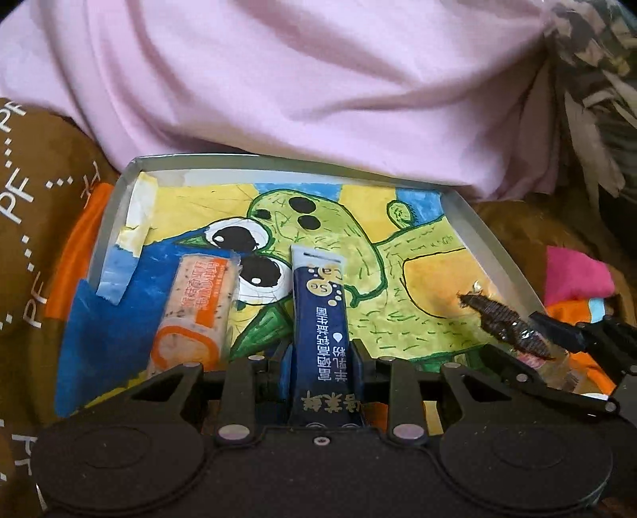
Out of the orange-and-white wrapped snack bar near [195, 311] and the spot at pixel [277, 305], closest to the camera is the orange-and-white wrapped snack bar near [195, 311].
The 3D distance between the dark blue stick sachet near [318, 303] and the spot at pixel [143, 369] comes to 10.3 cm.
The shallow box near [493, 239] has a depth from the camera of 28.4 cm.
The distance between the lens and the dark blue stick sachet near [318, 303] is 15.0 cm.
When the spot at pixel [430, 222] and the spot at pixel [143, 369] are compared by camera distance, the farther is the spot at pixel [430, 222].
